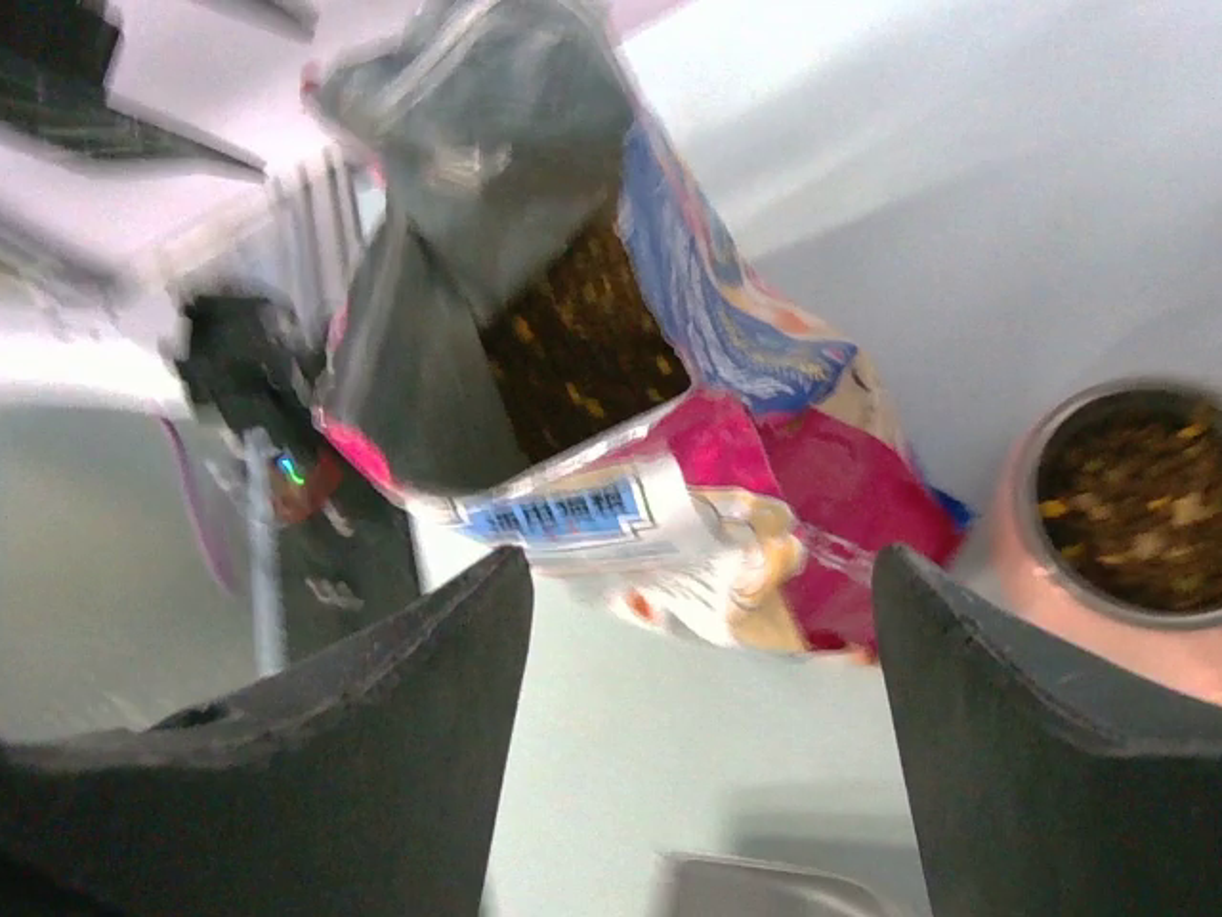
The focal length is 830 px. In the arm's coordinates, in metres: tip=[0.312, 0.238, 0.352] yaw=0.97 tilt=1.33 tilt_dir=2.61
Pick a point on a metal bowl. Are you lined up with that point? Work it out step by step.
Metal bowl: at (1158, 396)
Spot straight below the gripper: (869, 748)
Error right in the picture ≈ 0.169 m
Error up in the picture ≈ 0.163 m
Picture right, in the arm's axes = (cos(yaw), sin(yaw)) = (cos(0.97), sin(0.97)) = (0.565, 0.825)
Picture up, in the arm's axes = (-sin(yaw), cos(yaw)) = (-0.825, 0.565)
Move = error right · picture right + error up · picture up = 0.169 · (0.565, 0.825) + 0.163 · (-0.825, 0.565) = (-0.039, 0.232) m
Target = tip + move = (0.312, 0.238) + (-0.039, 0.232) = (0.273, 0.470) m
Distance to move = √((-0.039)² + 0.232²) = 0.235 m
Lined up (within 0.02 m)? 0.235 ≥ 0.02, so no
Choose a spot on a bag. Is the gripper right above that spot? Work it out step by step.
Bag: at (657, 438)
Spot straight below the gripper: (869, 748)
Error right in the picture ≈ -0.032 m
Error up in the picture ≈ 0.062 m
Picture right, in the arm's axes = (cos(yaw), sin(yaw)) = (cos(0.97), sin(0.97)) = (0.565, 0.825)
Picture up, in the arm's axes = (-sin(yaw), cos(yaw)) = (-0.825, 0.565)
Move = error right · picture right + error up · picture up = -0.032 · (0.565, 0.825) + 0.062 · (-0.825, 0.565) = (-0.069, 0.009) m
Target = tip + move = (0.312, 0.238) + (-0.069, 0.009) = (0.243, 0.247) m
Distance to move = √((-0.069)² + 0.009²) = 0.070 m
Lined up (within 0.02 m)? 0.070 ≥ 0.02, so no
